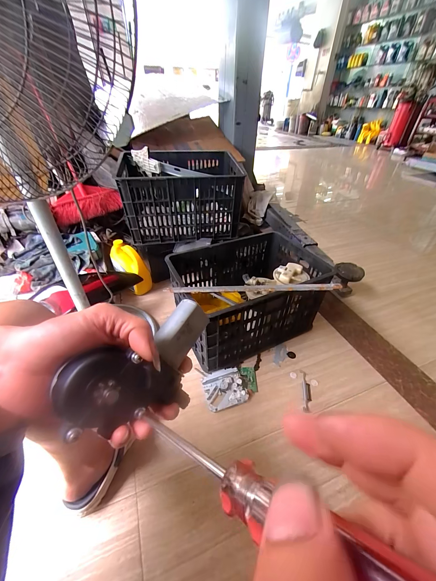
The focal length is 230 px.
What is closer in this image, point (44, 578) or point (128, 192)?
point (44, 578)

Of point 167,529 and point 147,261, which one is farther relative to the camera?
point 147,261

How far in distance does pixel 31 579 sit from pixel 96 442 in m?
0.251

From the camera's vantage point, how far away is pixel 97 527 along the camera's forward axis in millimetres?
489

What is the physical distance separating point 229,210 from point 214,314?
1.826 feet

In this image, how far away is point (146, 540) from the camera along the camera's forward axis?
0.480 meters

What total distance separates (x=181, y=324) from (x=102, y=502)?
580mm

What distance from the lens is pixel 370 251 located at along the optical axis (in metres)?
1.388

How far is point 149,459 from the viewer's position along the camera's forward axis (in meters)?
0.581

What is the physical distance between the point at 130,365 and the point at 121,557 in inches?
21.78

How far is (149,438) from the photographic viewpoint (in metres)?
0.610

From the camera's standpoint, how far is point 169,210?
0.898m

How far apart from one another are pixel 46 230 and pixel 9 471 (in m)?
0.476

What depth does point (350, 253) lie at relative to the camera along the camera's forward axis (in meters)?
1.382

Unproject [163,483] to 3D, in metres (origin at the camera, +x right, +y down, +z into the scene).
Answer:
(-0.132, 0.463, 0.550)

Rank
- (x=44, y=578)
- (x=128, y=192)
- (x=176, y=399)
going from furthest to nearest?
(x=128, y=192) → (x=44, y=578) → (x=176, y=399)

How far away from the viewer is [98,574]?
442 mm

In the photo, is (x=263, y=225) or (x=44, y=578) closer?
(x=44, y=578)

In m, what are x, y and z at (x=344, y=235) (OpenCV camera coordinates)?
(0.935, -0.408, 1.695)

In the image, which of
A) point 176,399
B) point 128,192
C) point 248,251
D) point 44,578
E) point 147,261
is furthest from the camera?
point 147,261

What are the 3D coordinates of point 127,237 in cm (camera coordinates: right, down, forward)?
(-49.9, -29.3, 128.6)

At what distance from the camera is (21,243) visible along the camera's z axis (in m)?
1.018

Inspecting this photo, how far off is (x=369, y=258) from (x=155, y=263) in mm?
1224
